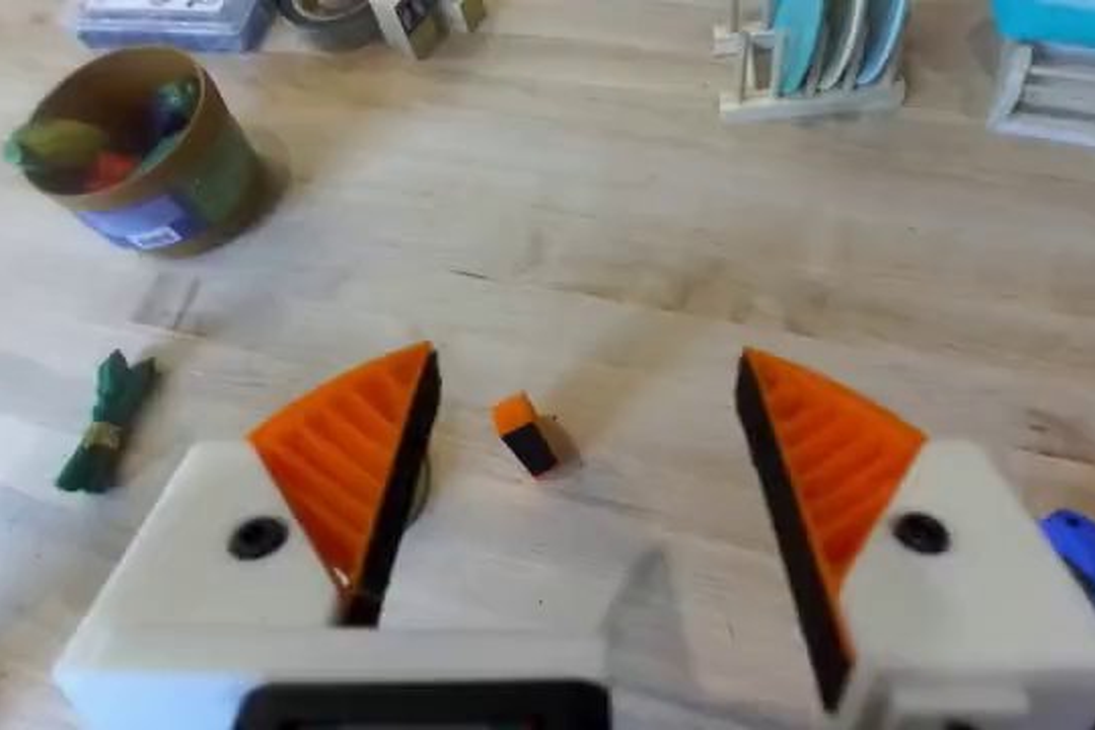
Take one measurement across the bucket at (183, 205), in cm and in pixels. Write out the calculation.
Real span ≈ 15.4 cm
Edge pixels: (85, 68), (192, 251)
Apparent span = sqrt((192 - 85)^2 + (251 - 68)^2) = 212 px
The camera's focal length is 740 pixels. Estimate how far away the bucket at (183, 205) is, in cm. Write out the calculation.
Distance = focal length * real span / apparent span = 740 * 15.4 / 212 = 53.8 cm
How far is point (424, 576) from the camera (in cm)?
43.8
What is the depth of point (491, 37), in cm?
62.3
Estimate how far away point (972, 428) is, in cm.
42.1
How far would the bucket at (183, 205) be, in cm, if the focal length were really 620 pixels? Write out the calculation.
Distance = focal length * real span / apparent span = 620 * 15.4 / 212 = 45.0 cm
